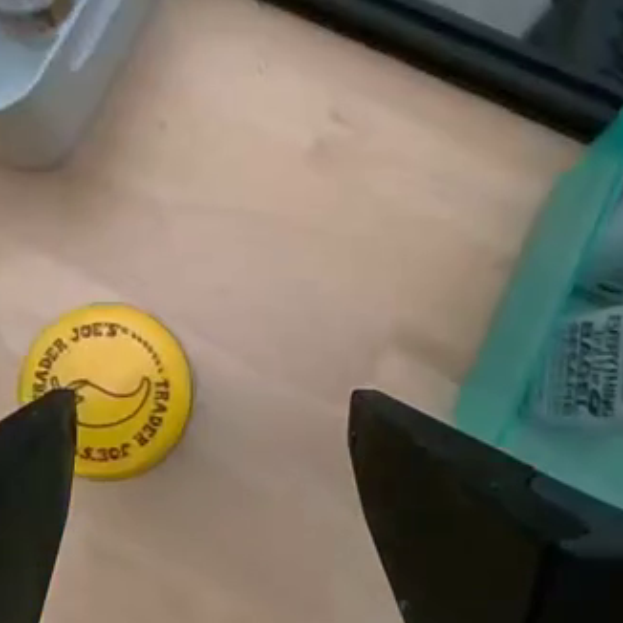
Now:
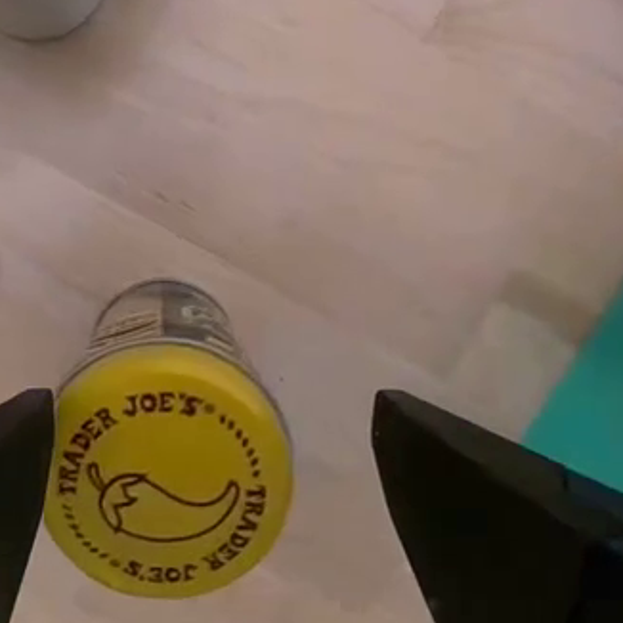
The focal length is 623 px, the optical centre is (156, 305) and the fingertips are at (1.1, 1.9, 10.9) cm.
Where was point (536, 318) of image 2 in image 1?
[420, 359]
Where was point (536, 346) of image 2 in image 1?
[425, 381]
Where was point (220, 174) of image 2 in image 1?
[168, 259]
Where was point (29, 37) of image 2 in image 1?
[28, 166]
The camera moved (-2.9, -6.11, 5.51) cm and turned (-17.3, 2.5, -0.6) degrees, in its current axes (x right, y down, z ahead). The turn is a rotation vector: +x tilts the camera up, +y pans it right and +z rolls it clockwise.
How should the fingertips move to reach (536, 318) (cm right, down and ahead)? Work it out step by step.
In image 1: (420, 359)
Lens distortion: small
Corrected for the turn = (420, 359) rotated by (17.3, -2.5, 0.6) degrees = (393, 172)
Shift in y = 172 − 318 = -146 px
Pixels from centre = 172 − 305 = -133 px
Depth = (focal length × move down − pixels from centre × move ahead) / shift = (623 × (-6.11) − (-133) × 5.51) / (-146) = (-3806.53 − (-732.83)) / (-146) = -3073.7 / (-146) = 21.1 cm
Right of the camera = (x − centre x) × depth / focal length = (536 − 156) × 21.1 / 623 = 12.9 cm
Down from the camera = (y − centre y) × depth / focal length = (318 − 305) × 21.1 / 623 = 0.4 cm
Offset = (right, down, depth) − fingertips = (12.9, 0.4, 21.1) − (1.1, 1.9, 10.9) = (11.8, -1.5, 10.2) cm
Between the fingers? no
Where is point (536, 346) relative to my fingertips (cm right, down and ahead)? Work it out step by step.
In image 1: (425, 381)
Lens distortion: small
Corrected for the turn = (425, 381) rotated by (17.3, -2.5, 0.6) degrees = (395, 194)
Shift in y = 194 − 346 = -152 px
Pixels from centre = 194 − 305 = -111 px
Depth = (focal length × move down − pixels from centre × move ahead) / shift = (623 × (-6.11) − (-111) × 5.51) / (-152) = (-3806.53 − (-611.61)) / (-152) = -3194.92 / (-152) = 21.0 cm
Right of the camera = (x − centre x) × depth / focal length = (536 − 156) × 21.0 / 623 = 12.8 cm
Down from the camera = (y − centre y) × depth / focal length = (346 − 305) × 21.0 / 623 = 1.4 cm
Offset = (right, down, depth) − fingertips = (12.8, 1.4, 21.0) − (1.1, 1.9, 10.9) = (11.7, -0.5, 10.1) cm
Between the fingers? no
